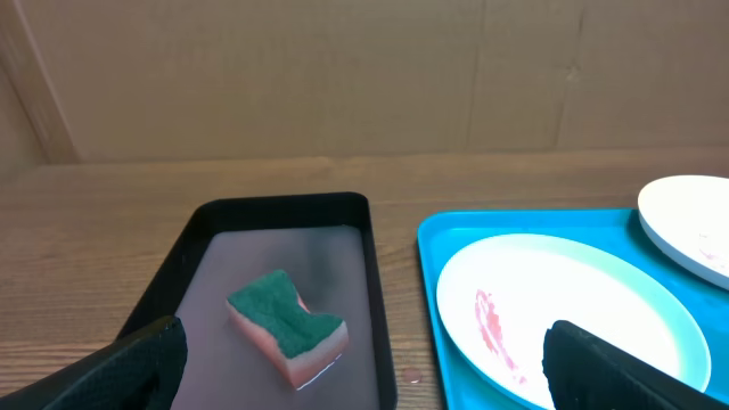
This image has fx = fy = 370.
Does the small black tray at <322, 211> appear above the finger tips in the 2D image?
yes
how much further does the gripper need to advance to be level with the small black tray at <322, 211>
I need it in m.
0.300
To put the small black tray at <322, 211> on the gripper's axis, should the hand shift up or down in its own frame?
down
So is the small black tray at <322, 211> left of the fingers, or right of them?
left
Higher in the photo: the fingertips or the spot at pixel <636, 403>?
the fingertips
